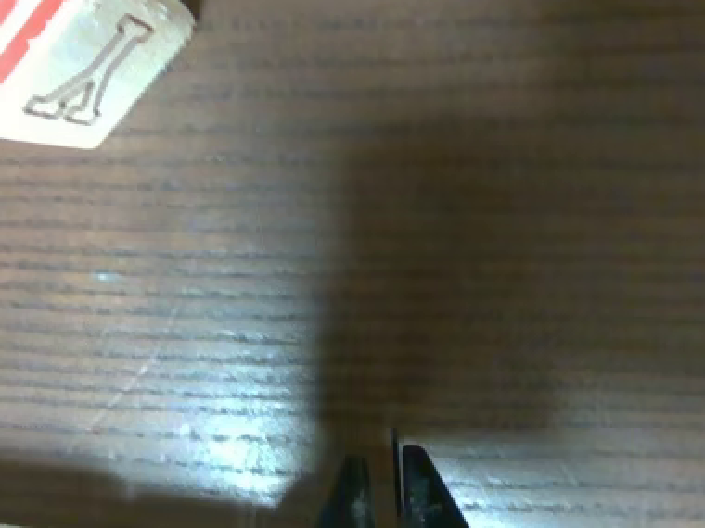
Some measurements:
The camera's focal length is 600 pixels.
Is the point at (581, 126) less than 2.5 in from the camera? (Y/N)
N
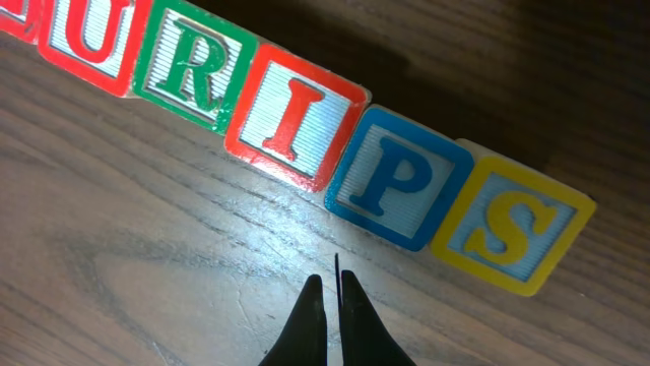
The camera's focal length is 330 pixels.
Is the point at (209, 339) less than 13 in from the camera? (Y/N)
Y
